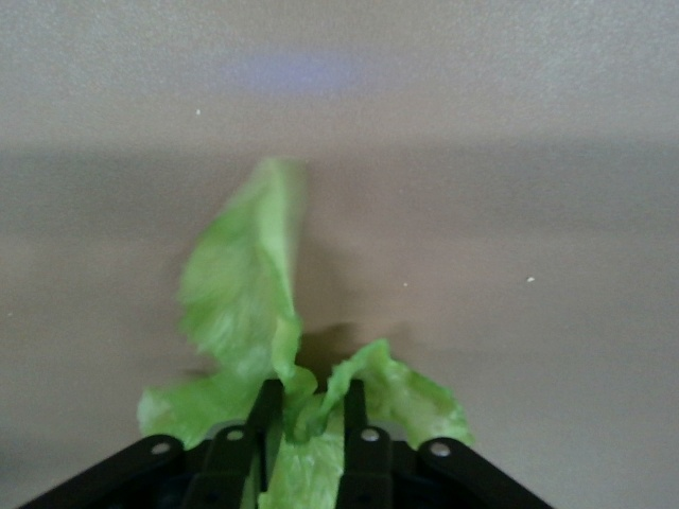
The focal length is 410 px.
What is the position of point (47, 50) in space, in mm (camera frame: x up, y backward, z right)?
(64, -126, -91)

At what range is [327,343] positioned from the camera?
162mm

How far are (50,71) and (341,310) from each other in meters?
0.124

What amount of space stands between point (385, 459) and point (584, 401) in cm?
11.4

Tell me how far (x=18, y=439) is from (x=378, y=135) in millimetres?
204

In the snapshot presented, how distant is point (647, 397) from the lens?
17.2 cm

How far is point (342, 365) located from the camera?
15.0cm

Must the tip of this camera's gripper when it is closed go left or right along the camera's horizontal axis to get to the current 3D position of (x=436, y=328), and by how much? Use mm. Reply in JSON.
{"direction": "right", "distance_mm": 48}

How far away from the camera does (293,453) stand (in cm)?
14.6

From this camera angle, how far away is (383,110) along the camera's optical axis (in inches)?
5.19

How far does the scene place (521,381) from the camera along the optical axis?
170 mm

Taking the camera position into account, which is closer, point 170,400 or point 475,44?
point 475,44

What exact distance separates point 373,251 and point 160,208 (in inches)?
3.03

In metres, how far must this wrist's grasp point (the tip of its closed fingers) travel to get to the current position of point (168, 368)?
0.062

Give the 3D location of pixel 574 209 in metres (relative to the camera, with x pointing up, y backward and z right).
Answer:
(0.016, -0.143, 0.082)

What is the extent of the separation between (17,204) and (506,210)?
172 mm

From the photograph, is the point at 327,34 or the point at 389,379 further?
the point at 389,379

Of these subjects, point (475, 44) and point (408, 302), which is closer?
point (475, 44)

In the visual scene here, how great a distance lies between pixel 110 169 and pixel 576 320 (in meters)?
0.180

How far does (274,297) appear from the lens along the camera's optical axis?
14.1cm

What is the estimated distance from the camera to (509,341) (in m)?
0.163

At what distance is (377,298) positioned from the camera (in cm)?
15.6

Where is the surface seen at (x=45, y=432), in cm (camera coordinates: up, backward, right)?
(-7.8, -18.0, -13.2)

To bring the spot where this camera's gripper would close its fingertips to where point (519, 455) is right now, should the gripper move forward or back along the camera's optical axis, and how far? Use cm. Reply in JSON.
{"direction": "forward", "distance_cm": 2.1}

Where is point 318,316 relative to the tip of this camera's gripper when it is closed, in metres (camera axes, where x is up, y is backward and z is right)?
(0.037, 0.006, 0.002)
